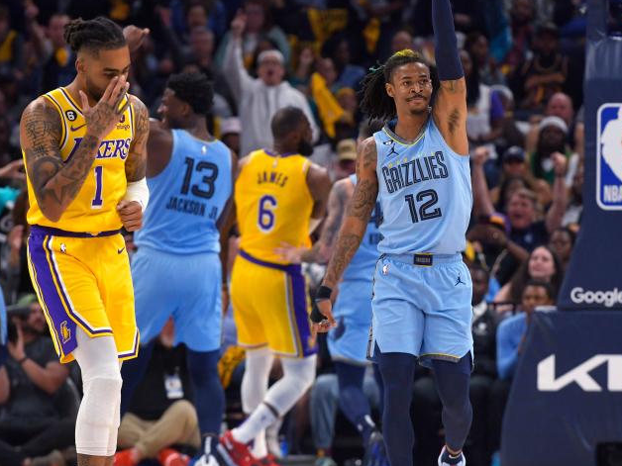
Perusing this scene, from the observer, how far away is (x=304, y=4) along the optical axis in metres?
34.4

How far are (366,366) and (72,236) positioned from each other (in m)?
8.71

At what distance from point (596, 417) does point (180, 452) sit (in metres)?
4.64

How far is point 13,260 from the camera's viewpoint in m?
25.6

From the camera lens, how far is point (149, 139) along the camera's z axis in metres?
17.7

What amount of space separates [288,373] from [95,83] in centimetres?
748

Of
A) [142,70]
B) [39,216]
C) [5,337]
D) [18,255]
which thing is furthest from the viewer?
[142,70]

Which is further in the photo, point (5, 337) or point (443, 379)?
point (5, 337)

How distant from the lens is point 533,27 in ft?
107

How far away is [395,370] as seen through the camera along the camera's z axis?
13.4 meters

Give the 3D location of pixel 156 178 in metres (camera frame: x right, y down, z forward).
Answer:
(-0.99, -0.35, 18.02)

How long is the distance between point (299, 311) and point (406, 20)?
14.4 metres

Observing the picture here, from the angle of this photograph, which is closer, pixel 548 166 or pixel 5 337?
pixel 5 337

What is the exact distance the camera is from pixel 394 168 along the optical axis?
13.7 metres

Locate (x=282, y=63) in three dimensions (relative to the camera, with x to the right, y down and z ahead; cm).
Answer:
(-31, -188, 3101)

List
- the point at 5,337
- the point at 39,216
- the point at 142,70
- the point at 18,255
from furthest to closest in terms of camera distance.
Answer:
the point at 142,70 > the point at 18,255 > the point at 5,337 > the point at 39,216

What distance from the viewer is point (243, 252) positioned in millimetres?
19922

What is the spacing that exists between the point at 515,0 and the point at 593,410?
45.5ft

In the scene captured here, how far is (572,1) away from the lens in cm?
3296

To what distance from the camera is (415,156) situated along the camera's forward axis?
1365cm

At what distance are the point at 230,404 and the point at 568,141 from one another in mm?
6294

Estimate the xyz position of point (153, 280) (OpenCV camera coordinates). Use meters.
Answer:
(-1.01, 0.30, 17.76)
